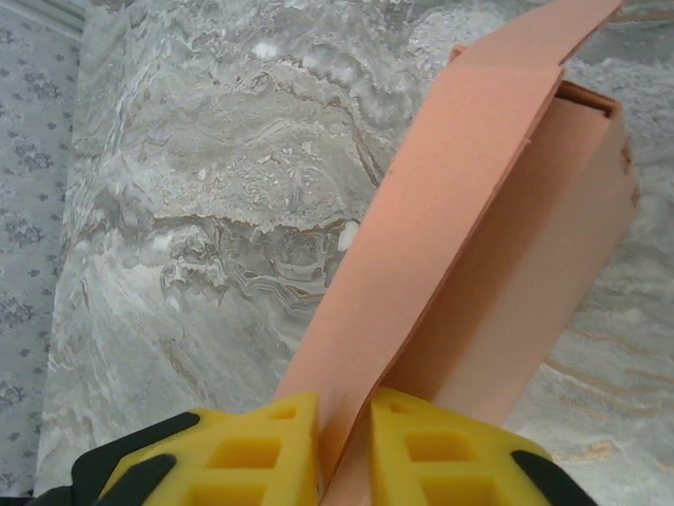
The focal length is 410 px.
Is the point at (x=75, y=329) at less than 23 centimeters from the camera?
No.
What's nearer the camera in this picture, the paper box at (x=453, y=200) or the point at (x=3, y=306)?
paper box at (x=453, y=200)
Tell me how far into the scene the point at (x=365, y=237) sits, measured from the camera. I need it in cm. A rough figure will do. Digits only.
9
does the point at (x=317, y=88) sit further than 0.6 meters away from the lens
No.
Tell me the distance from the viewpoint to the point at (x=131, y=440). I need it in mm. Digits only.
134
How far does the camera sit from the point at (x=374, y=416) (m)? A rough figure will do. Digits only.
0.08
